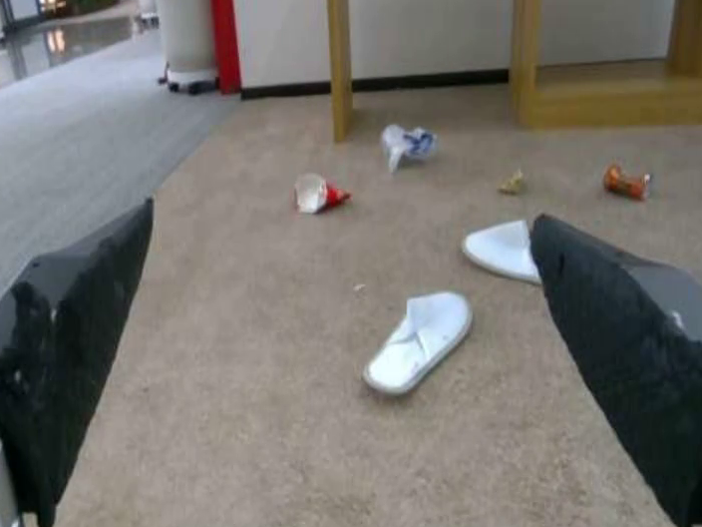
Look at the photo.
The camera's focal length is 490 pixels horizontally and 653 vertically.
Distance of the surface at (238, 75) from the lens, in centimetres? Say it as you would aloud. two hundred forty-one centimetres
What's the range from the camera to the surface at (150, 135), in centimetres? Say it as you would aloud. two hundred four centimetres
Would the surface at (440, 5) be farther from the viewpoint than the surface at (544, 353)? yes
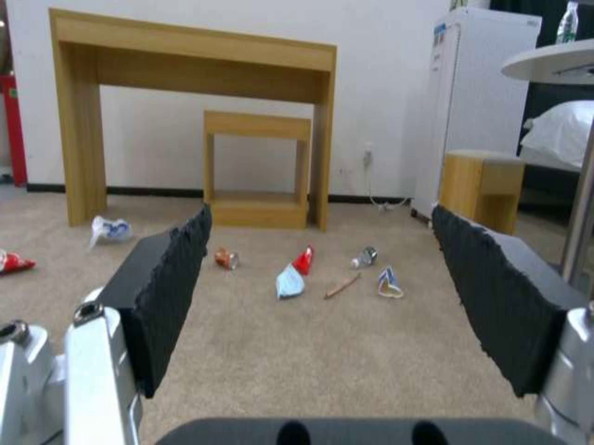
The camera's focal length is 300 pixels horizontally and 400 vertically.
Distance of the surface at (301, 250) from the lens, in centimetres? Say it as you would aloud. one hundred forty-nine centimetres
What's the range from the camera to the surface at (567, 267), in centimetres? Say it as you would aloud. one hundred twenty-seven centimetres
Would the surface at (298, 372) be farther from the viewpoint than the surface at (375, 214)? no
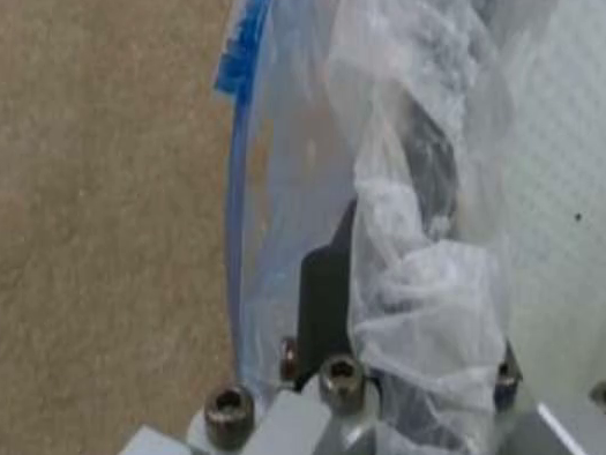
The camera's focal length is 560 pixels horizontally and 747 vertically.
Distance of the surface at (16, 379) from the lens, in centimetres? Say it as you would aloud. thirty-six centimetres
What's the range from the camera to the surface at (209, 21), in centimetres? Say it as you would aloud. forty-eight centimetres
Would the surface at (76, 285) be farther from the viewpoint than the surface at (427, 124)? yes
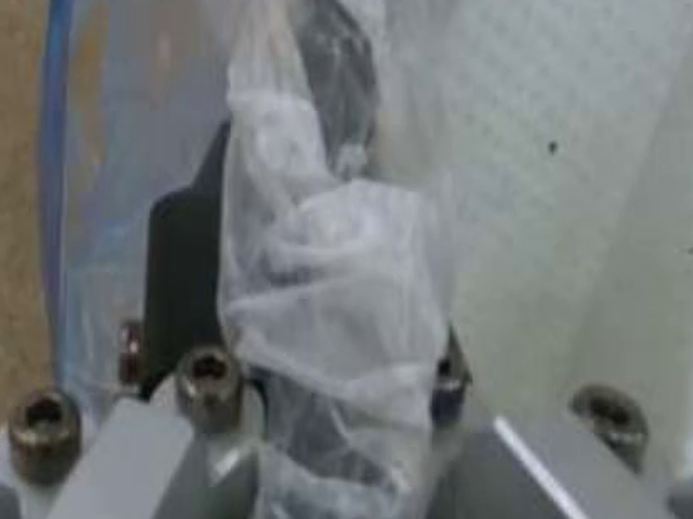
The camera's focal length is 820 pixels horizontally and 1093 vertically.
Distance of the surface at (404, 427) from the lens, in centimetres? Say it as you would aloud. nine centimetres
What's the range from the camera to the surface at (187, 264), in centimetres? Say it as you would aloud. ten centimetres
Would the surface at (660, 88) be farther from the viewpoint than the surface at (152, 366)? yes
